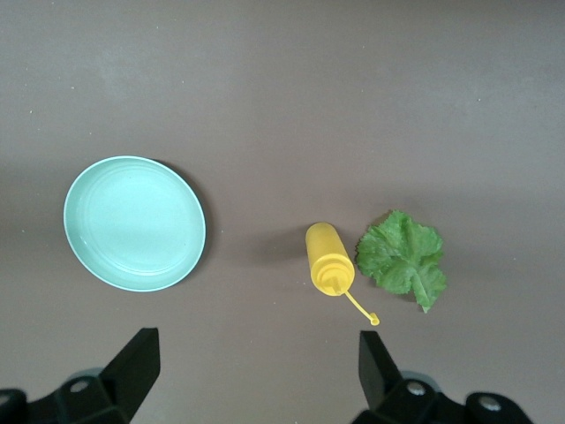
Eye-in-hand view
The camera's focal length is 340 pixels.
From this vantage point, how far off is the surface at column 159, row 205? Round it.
approximately 49 centimeters

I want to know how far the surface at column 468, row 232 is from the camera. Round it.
approximately 50 centimeters

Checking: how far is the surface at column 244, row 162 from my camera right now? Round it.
approximately 48 centimeters

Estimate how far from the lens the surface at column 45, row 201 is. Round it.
approximately 49 centimeters

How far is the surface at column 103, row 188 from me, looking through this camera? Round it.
approximately 48 centimeters

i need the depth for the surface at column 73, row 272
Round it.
approximately 52 centimeters

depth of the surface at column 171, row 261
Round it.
approximately 51 centimeters

